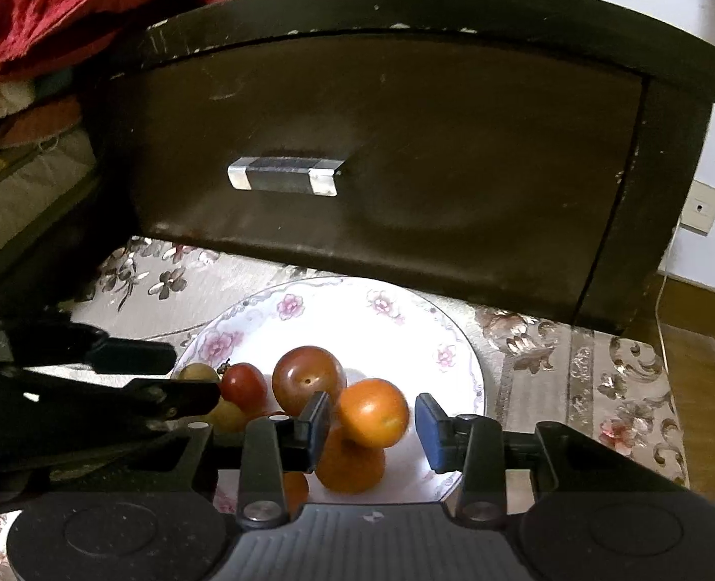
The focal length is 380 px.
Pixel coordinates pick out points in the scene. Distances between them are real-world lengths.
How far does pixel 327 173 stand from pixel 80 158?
332mm

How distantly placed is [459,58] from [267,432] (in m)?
0.204

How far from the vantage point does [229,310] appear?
248mm

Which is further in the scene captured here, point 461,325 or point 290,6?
point 461,325

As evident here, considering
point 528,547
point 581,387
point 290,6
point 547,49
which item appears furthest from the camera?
point 581,387

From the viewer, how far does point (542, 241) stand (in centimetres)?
22.8

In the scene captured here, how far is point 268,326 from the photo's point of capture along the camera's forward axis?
257 mm

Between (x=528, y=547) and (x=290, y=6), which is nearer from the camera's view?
(x=528, y=547)

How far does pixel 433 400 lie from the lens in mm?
122

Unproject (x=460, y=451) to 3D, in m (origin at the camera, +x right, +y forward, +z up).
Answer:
(0.027, 0.091, -0.043)

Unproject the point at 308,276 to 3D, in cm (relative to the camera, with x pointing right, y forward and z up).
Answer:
(-4.0, 30.7, 1.2)

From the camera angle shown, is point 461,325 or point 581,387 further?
point 461,325

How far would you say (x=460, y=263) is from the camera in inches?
10.41

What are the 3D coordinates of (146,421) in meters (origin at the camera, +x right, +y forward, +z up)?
(-0.078, 0.116, -0.046)

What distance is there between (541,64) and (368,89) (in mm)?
104

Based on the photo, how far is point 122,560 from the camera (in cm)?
3.6

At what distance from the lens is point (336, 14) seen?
179 millimetres

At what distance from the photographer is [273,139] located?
0.256 m

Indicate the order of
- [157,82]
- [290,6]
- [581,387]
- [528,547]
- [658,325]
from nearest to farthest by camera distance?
[528,547], [290,6], [581,387], [157,82], [658,325]

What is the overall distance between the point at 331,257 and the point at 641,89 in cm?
25.8

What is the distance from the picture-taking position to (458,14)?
0.157 m

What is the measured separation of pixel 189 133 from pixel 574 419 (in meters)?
0.361

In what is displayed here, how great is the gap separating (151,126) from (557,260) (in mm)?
358
